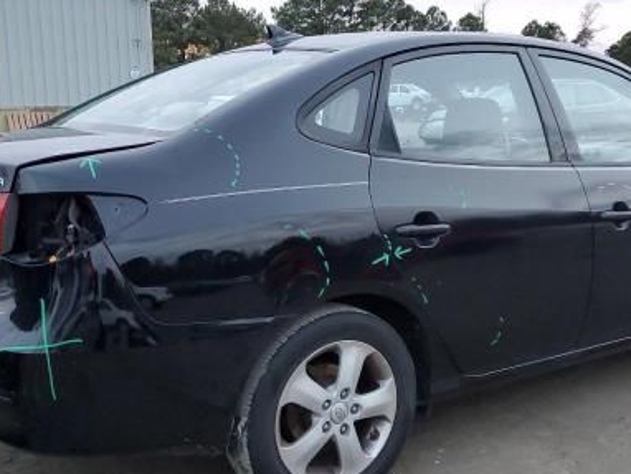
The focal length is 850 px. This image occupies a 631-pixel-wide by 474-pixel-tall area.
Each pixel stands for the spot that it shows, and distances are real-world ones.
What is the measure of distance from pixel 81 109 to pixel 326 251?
4.51 feet

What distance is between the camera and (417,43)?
3.13 m

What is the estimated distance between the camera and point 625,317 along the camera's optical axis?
353 cm

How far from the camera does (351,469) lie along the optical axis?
111 inches

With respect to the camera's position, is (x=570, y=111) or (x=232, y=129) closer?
(x=232, y=129)

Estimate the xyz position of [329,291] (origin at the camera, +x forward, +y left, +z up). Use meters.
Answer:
(2.66, -0.04, -0.17)

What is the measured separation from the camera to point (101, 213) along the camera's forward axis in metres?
2.37

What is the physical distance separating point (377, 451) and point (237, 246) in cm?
91

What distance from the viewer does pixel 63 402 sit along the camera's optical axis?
237 centimetres

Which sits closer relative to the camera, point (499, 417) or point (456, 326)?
point (456, 326)

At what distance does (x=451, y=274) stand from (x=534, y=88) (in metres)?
0.92

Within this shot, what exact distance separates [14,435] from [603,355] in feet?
7.72

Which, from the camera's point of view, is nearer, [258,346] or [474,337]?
[258,346]

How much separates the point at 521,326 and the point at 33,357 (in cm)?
174

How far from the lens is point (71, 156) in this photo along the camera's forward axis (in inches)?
97.9

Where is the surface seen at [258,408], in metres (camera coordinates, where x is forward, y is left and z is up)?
(2.57, 0.17, -0.52)

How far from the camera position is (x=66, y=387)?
235 cm

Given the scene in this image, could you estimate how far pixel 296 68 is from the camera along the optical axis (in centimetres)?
293

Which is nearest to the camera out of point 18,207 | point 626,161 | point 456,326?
point 18,207

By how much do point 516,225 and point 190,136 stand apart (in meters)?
1.23

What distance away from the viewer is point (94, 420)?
2408mm

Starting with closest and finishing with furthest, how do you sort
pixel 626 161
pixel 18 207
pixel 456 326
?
1. pixel 18 207
2. pixel 456 326
3. pixel 626 161

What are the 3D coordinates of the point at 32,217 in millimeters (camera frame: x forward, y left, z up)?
(2422, 780, 53)
